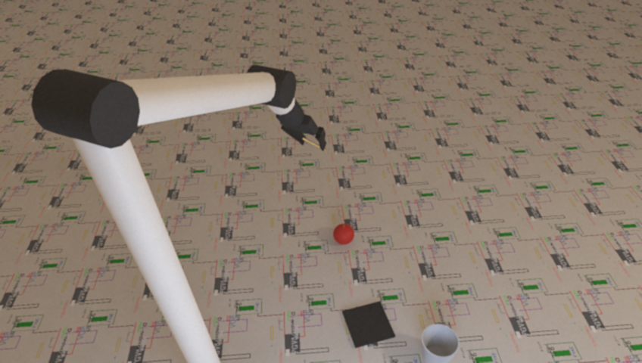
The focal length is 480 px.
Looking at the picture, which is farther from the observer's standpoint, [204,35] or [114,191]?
[204,35]

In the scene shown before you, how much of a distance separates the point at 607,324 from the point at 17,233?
5.497 ft

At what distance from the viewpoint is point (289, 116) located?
38.62 inches

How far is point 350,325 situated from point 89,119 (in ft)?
2.953

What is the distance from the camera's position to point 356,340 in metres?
1.172

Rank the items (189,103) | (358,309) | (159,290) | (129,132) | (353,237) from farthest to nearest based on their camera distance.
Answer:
(353,237) > (358,309) > (159,290) > (189,103) > (129,132)

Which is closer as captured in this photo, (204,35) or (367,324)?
(367,324)

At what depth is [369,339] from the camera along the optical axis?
1.173m

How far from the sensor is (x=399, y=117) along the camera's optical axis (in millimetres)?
1886

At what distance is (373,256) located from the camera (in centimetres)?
137.4

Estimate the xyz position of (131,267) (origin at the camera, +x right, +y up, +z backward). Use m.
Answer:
(-0.537, -0.243, -1.364)

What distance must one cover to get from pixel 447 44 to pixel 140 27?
159.5cm

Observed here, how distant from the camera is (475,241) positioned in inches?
55.44

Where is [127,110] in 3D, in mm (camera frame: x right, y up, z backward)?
(-204, 76, -509)

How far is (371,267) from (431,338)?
27.0 centimetres

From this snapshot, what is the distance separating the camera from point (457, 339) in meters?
1.095

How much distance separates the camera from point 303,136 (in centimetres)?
119.4
